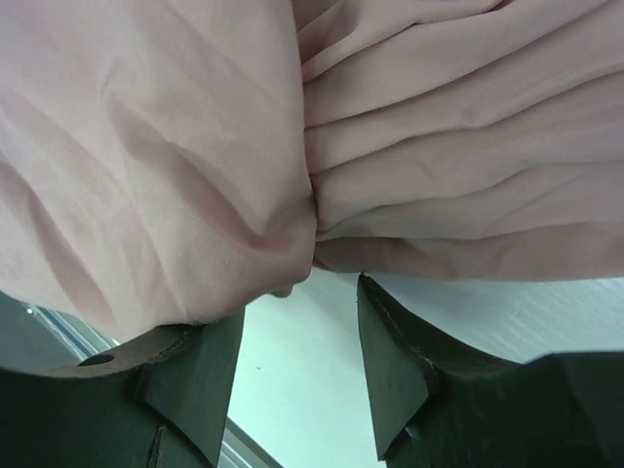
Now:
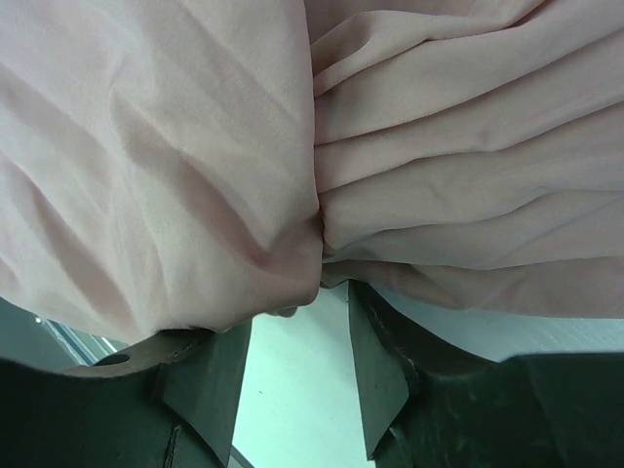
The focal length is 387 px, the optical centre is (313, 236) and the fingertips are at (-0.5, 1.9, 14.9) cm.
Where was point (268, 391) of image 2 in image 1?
[266, 366]
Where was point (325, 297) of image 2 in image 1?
[319, 274]
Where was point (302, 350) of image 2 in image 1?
[299, 327]
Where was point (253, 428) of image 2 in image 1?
[252, 403]
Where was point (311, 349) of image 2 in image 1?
[308, 326]
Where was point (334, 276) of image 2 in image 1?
[329, 253]
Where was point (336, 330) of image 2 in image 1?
[334, 307]
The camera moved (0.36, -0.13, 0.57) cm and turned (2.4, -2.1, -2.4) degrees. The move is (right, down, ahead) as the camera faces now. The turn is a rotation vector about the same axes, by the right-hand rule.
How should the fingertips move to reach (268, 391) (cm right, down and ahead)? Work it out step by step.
In image 1: (266, 366)
Lens distortion: small
With the camera's turn undone = (266, 366) rotated by (-2.4, 2.1, 2.4) degrees = (274, 382)
Parallax in y = 382 − 391 = -9 px, too small to triangulate
Estimated depth ≈ 20.9 cm
Right of the camera = (x − centre x) × depth ÷ focal length = (268 − 313) × 20.9 ÷ 387 = -2.4 cm
Down from the camera = (y − centre y) × depth ÷ focal length = (391 − 236) × 20.9 ÷ 387 = 8.4 cm
From the fingertips = (right, down, depth) − fingertips = (-2.4, 8.4, 20.9) − (-0.5, 1.9, 14.9) = (-1.9, 6.5, 6.0) cm
Between the fingers? no
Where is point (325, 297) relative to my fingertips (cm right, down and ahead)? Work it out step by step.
In image 1: (319, 274)
Lens distortion: small
With the camera's turn undone = (319, 274) rotated by (-2.4, 2.1, 2.4) degrees = (331, 291)
Parallax in x = 331 − 325 = 6 px, too small to triangulate
Estimated depth ≈ 15.7 cm
Right of the camera = (x − centre x) × depth ÷ focal length = (325 − 313) × 15.7 ÷ 387 = 0.5 cm
Down from the camera = (y − centre y) × depth ÷ focal length = (297 − 236) × 15.7 ÷ 387 = 2.5 cm
From the fingertips = (right, down, depth) − fingertips = (0.5, 2.5, 15.7) − (-0.5, 1.9, 14.9) = (1.0, 0.6, 0.8) cm
Between the fingers? yes
